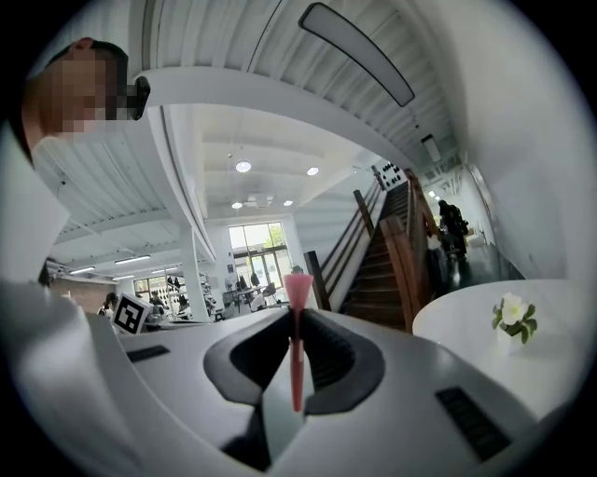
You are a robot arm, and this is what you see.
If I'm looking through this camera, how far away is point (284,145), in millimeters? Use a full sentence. Measured from the camera, point (284,145) is 4902 mm away.
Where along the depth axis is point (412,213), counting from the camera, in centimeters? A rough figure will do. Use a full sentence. The camera sees point (412,213) at a depth of 156 cm.
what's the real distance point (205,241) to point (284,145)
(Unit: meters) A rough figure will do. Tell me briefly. Straight-line distance, point (205,241) to point (284,145): 4.58 m.
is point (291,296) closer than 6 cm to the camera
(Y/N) N
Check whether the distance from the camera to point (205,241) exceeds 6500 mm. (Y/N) N
